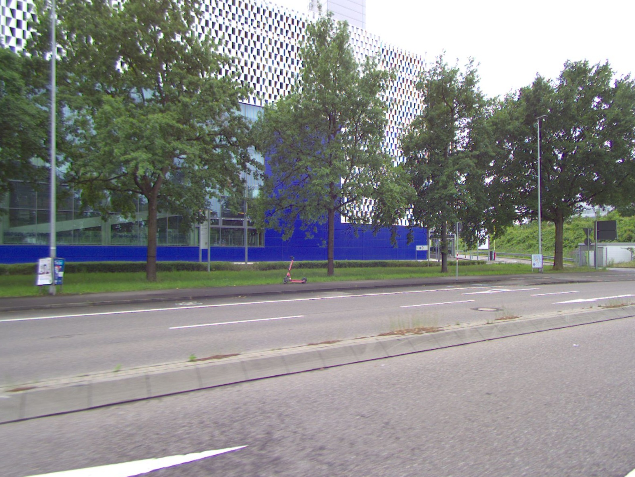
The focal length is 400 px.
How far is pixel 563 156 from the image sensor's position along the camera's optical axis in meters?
28.8

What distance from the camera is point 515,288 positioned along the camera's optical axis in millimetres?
15009

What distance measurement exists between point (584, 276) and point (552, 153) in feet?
46.1

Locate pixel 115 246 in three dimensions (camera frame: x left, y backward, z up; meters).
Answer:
(18.82, -36.91, -0.72)

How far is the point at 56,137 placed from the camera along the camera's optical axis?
16.3m

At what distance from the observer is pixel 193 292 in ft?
45.0

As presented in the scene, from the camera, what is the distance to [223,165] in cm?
2253

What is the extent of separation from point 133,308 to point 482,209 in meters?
25.6

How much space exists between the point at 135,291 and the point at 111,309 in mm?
3470

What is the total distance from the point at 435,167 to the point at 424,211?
3.03 meters

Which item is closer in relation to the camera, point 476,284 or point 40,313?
point 40,313

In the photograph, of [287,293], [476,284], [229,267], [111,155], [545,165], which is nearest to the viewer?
[287,293]

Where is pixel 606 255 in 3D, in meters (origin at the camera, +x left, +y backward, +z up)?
(-31.61, -43.39, -1.72)

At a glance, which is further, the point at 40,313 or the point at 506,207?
the point at 506,207

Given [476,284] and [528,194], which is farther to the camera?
[528,194]

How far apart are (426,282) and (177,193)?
15014 millimetres

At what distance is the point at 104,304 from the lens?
1155 centimetres

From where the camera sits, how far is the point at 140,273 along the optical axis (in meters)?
22.3

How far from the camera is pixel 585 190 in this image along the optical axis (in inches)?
1176

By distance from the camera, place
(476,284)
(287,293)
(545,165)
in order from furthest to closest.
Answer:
1. (545,165)
2. (476,284)
3. (287,293)

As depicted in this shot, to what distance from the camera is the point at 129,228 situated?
52764 millimetres

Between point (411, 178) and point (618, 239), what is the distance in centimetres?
3094

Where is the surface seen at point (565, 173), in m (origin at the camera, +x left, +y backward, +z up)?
(-17.89, -28.61, 4.47)
